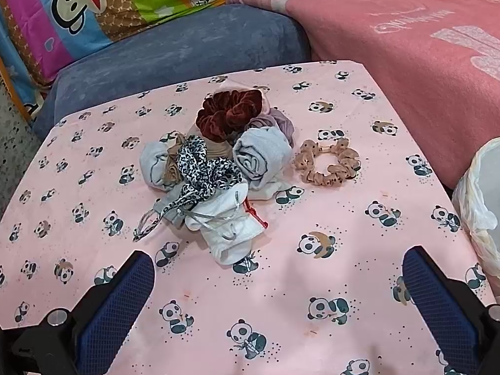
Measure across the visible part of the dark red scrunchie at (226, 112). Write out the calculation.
Actual size ≈ 8.2 cm
Edge pixels: (199, 129), (260, 93)
Apparent size = √((260 − 199)² + (129 − 93)²) = 71 px
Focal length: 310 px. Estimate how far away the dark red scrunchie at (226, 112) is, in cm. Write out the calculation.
Depth = focal length × actual size / apparent size = 310 × 8.2 / 71 = 35.8 cm
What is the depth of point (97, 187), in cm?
37.7
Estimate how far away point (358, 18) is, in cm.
60.2
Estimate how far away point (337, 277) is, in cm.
25.8
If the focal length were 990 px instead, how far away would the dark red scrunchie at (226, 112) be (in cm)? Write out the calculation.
Depth = focal length × actual size / apparent size = 990 × 8.2 / 71 = 114.3 cm
